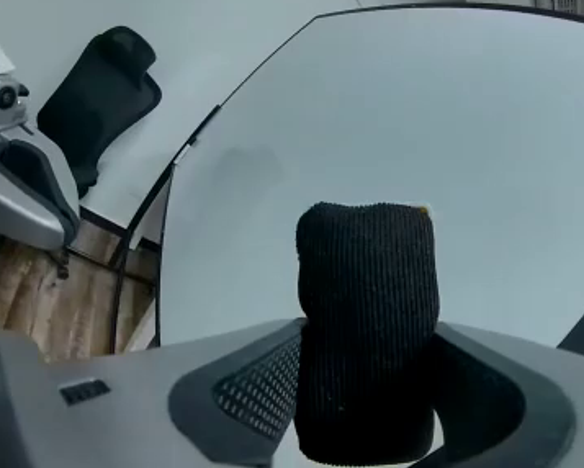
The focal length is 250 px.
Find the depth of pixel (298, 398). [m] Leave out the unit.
0.090

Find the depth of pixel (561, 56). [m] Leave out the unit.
0.130

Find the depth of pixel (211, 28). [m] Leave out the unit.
1.088

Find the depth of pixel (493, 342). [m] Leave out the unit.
0.055

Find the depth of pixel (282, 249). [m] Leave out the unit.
0.339

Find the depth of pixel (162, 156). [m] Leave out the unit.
1.454

